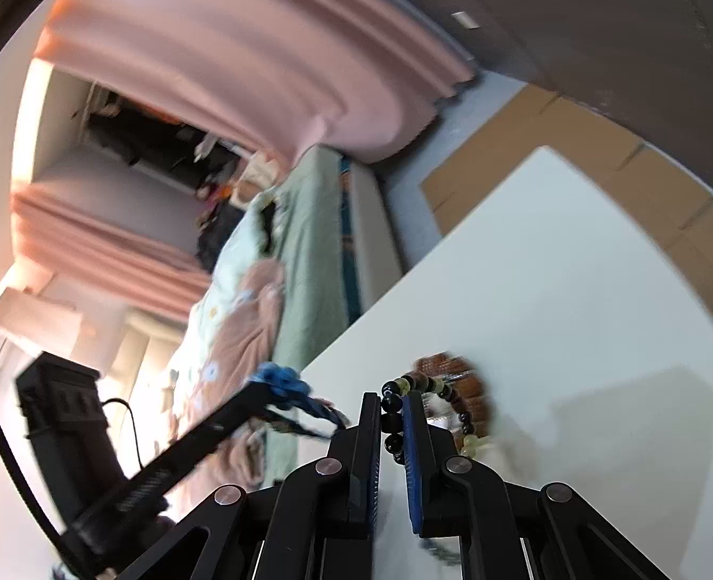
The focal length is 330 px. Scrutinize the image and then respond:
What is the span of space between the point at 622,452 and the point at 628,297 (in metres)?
0.088

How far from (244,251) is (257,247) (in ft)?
0.214

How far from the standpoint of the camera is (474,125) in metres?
1.186

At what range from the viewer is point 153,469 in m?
0.111

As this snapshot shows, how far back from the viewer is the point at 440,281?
0.298 m

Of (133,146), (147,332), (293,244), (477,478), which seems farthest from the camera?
(147,332)

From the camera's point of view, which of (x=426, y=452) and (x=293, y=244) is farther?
(x=293, y=244)

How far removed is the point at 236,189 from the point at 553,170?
1838 millimetres

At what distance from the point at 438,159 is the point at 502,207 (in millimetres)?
1170

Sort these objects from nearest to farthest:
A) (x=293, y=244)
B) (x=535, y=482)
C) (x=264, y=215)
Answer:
(x=535, y=482), (x=293, y=244), (x=264, y=215)

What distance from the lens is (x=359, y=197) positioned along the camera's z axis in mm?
1206

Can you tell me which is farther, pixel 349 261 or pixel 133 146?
pixel 133 146

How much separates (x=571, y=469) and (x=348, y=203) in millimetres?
1083

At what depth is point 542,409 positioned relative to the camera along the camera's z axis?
16.3 cm

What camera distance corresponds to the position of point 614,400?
0.413 feet

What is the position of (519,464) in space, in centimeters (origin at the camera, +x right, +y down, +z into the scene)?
(9.7, 10.4, 15.9)

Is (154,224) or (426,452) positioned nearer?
(426,452)

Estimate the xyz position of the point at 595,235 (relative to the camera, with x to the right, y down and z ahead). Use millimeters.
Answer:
(157, -40, 173)

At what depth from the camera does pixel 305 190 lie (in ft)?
3.407

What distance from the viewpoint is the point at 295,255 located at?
30.34 inches

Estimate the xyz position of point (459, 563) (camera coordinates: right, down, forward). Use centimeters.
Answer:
(6.3, 17.6, 14.9)

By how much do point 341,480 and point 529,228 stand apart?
23.1cm

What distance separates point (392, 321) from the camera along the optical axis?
1.102 feet
